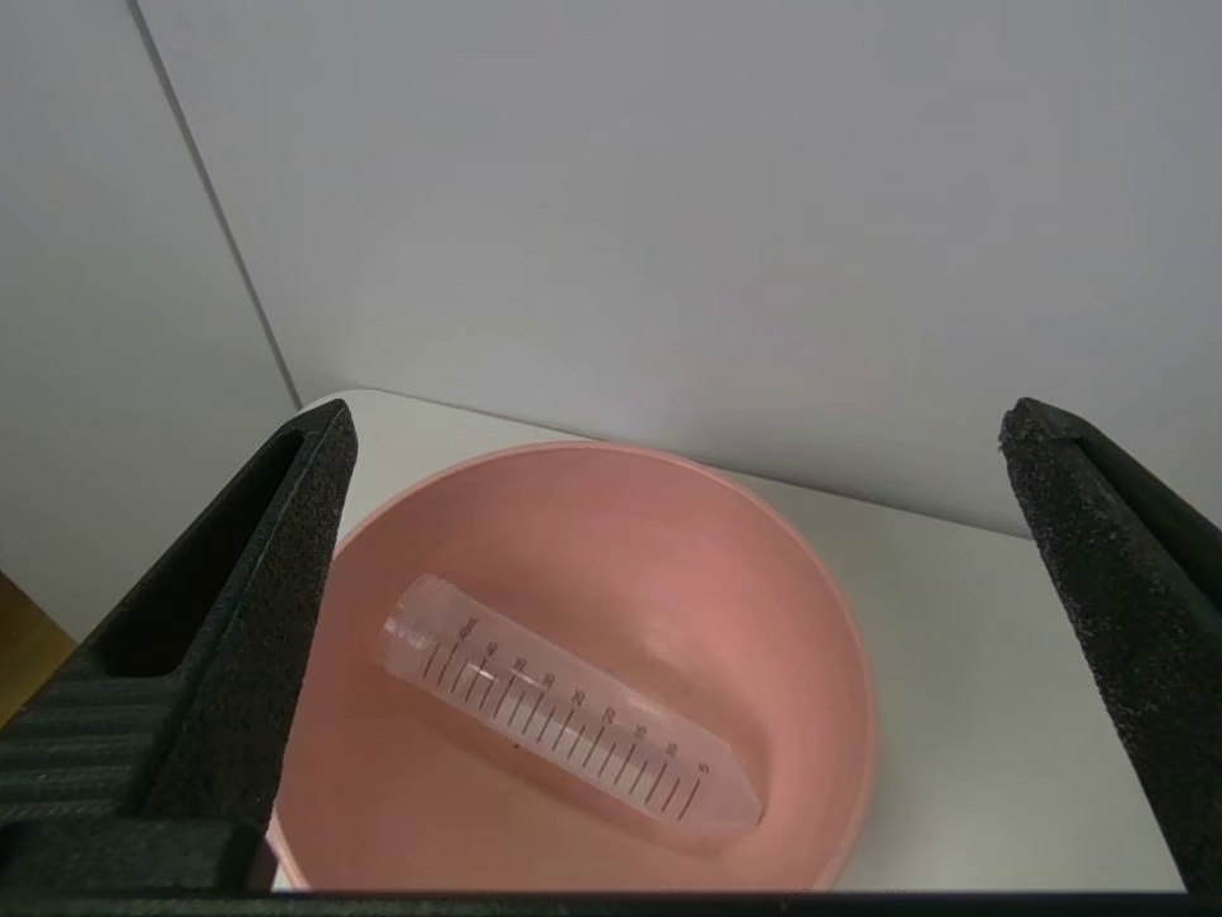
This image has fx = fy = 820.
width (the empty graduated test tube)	29 millimetres.
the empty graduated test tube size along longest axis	120 millimetres.
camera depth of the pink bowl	227 millimetres.
